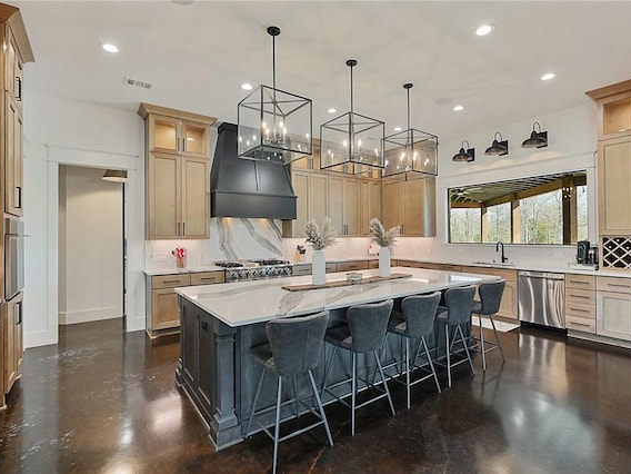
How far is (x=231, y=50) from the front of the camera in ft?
11.2

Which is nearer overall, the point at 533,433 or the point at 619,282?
the point at 533,433

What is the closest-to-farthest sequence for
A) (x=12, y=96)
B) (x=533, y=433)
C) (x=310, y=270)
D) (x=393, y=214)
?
(x=533, y=433), (x=12, y=96), (x=310, y=270), (x=393, y=214)

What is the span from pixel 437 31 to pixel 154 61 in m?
2.78

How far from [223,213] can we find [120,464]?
3744 mm

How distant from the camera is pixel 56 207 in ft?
15.5

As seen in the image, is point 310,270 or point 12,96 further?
point 310,270

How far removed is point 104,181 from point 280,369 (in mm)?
5307

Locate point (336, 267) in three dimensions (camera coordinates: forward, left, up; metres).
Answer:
(6.64, -0.40, -0.58)

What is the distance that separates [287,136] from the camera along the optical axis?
3071mm

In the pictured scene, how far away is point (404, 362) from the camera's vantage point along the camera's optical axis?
353 cm

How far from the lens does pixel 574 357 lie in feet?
12.8

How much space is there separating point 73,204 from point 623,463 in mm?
7043

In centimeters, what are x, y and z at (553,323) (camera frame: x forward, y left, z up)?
(481, -333, -120)

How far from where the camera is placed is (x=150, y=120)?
503 centimetres

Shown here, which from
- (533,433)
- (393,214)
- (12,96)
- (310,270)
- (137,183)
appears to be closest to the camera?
(533,433)

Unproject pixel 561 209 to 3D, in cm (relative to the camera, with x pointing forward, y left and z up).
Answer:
(518, -370, 41)

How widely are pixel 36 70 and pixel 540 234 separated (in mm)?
6912

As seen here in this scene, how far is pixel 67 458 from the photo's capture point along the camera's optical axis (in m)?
2.29

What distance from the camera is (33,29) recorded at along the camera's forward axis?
3.13 metres

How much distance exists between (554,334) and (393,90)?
157 inches

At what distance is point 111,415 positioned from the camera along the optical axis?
9.23ft
